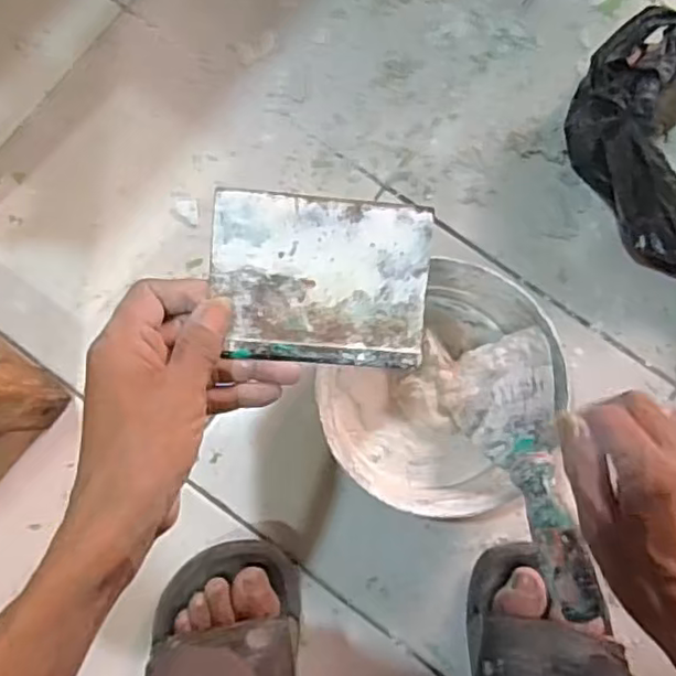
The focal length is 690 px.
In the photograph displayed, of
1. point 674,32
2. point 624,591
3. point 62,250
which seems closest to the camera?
point 624,591

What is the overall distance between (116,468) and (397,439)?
304 mm

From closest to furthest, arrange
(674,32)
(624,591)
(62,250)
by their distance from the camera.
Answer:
(624,591) → (674,32) → (62,250)

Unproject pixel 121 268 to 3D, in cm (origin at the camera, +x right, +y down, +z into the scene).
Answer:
(-18.4, -5.9, 58.3)

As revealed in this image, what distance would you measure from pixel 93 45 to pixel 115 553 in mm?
511

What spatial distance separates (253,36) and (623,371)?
44.5 centimetres

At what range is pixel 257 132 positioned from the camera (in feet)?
2.017

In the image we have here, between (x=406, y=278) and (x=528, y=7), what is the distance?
0.408m

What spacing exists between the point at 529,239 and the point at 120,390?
0.411 metres

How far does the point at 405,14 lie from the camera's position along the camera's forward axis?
630 millimetres

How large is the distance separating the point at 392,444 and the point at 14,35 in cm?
51.0

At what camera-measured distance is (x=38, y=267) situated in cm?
58.9

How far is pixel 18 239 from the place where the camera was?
0.597 m

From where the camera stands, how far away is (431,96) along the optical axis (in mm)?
614

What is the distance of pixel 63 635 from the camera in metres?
0.293

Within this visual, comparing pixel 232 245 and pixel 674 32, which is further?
pixel 674 32

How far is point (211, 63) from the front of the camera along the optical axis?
2.049ft

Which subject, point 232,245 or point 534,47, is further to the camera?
point 534,47

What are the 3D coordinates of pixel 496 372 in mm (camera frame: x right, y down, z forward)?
(123, 26, 534)

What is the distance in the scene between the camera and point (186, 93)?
24.40 inches

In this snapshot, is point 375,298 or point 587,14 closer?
point 375,298

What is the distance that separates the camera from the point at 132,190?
23.76 inches

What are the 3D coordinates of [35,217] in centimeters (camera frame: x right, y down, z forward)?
(-26.6, -10.6, 60.1)
